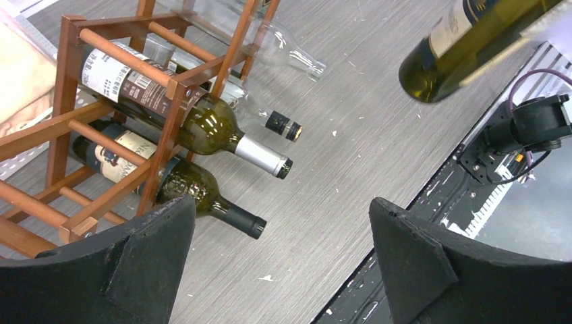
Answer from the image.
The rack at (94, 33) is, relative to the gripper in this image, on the left.
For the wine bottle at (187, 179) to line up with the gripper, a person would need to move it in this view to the right.
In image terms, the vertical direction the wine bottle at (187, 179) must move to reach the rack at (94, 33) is up.
